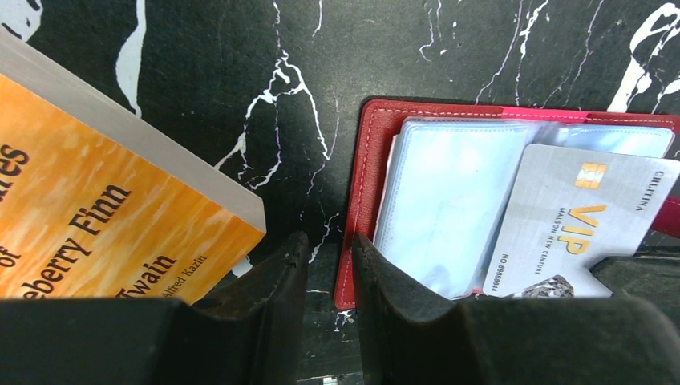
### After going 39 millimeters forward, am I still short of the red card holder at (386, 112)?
No

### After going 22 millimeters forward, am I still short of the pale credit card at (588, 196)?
No

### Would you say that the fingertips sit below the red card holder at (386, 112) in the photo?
Yes

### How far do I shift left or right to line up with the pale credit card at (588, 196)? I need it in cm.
Right by 10.9 centimeters

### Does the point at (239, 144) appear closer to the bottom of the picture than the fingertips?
No

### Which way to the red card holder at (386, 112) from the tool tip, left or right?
Right

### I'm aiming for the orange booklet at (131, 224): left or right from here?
Left

